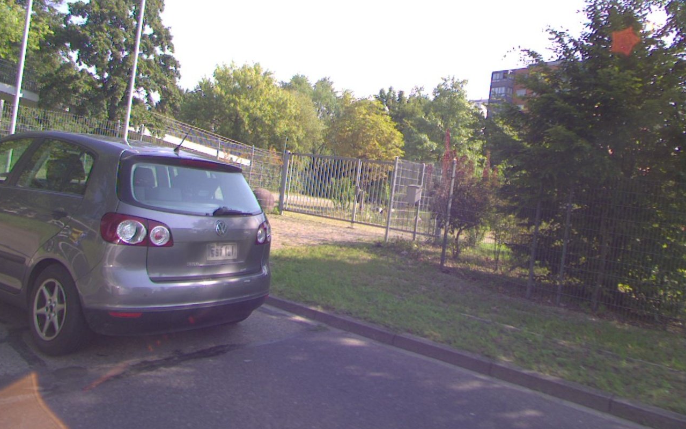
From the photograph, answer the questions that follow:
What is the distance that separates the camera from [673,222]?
829 cm

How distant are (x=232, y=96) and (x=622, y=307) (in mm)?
45675

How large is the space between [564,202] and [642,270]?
5.74 ft

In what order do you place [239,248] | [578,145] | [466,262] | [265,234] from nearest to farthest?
[239,248], [265,234], [578,145], [466,262]

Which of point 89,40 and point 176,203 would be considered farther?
point 89,40

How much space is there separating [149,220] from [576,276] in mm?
7118

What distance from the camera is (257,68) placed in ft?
167

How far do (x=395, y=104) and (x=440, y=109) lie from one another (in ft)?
65.2

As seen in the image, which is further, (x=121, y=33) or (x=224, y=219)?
(x=121, y=33)

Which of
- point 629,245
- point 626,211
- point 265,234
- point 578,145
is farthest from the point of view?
point 626,211

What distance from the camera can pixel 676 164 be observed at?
696cm

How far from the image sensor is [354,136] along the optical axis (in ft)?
84.3

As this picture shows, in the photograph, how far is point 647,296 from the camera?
771 centimetres

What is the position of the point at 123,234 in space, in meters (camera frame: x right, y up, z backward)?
(-1.41, -0.12, -3.61)

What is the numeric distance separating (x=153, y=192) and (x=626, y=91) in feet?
19.3

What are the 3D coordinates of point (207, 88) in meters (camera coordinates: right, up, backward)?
(-12.65, 11.49, -51.04)

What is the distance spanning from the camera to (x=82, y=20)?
109 ft

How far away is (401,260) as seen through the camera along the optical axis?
35.0 feet

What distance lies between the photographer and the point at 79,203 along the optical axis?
408 centimetres

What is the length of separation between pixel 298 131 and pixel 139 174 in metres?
51.6

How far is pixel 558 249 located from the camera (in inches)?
334

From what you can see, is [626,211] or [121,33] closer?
[626,211]

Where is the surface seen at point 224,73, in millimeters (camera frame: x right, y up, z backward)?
(-11299, 13114, -51945)
